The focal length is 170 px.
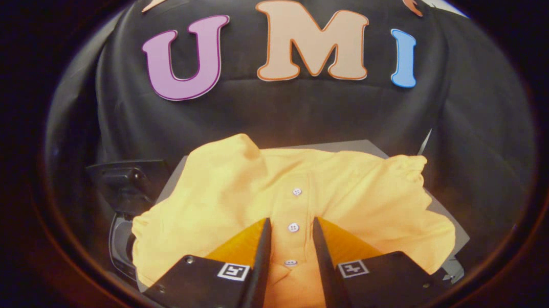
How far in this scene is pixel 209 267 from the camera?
0.214 ft

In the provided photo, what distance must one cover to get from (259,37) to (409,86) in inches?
22.55

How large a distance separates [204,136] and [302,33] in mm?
458

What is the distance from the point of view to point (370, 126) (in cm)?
53.8

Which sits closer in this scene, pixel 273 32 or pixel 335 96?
pixel 273 32

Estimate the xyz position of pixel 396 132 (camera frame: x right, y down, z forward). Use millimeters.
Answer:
(505, -110, 563)

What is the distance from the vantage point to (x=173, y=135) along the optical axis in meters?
0.499

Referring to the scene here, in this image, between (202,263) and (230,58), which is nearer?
(202,263)

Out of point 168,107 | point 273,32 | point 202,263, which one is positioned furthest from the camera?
point 168,107

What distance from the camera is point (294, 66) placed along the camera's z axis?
39.3 centimetres

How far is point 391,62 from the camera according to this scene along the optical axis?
0.380 metres

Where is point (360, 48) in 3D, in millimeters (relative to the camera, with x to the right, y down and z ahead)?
(243, -369, 353)

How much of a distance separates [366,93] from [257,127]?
0.380 metres

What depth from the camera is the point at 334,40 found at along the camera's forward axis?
1.111 ft

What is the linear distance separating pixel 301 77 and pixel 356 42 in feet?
0.727

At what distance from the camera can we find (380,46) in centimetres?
34.7

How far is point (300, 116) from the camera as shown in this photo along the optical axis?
0.497 m

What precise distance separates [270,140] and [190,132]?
0.271 meters

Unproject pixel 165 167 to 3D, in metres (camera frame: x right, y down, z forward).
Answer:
(-0.233, 0.030, 0.299)

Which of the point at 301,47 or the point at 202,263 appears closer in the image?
the point at 202,263

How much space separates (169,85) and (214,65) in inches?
6.40

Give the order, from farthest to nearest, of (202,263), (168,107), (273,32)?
(168,107) > (273,32) > (202,263)

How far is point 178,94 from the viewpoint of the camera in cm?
42.3
